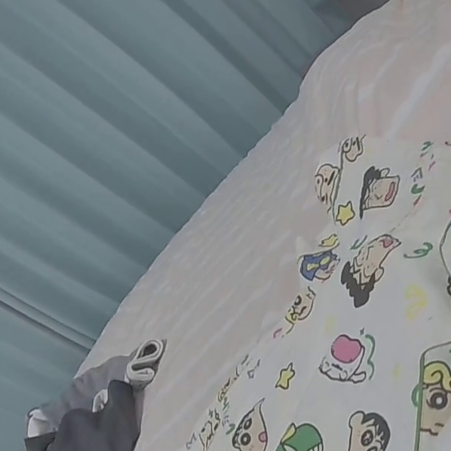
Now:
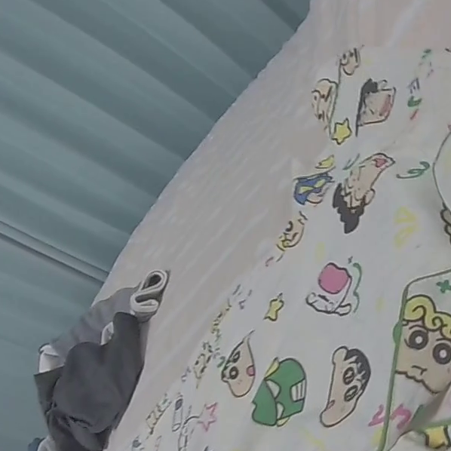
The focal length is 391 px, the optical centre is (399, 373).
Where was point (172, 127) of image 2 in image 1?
[161, 200]
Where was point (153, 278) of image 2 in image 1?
[149, 347]
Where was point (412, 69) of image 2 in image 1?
[415, 160]
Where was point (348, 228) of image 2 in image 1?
[358, 303]
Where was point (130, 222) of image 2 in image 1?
[119, 291]
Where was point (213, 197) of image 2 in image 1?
[210, 270]
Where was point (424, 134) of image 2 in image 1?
[428, 218]
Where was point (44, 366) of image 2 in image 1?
[33, 431]
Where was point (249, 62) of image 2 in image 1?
[236, 140]
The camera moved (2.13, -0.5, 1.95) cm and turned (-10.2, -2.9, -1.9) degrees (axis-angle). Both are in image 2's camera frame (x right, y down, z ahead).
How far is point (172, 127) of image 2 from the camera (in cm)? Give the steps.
In image 1: (161, 200)
Lens distortion: too large to triangulate
Depth ≈ 112.0 cm
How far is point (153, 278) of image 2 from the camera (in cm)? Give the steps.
In image 1: (149, 347)
Lens distortion: too large to triangulate
Depth ≈ 61.1 cm
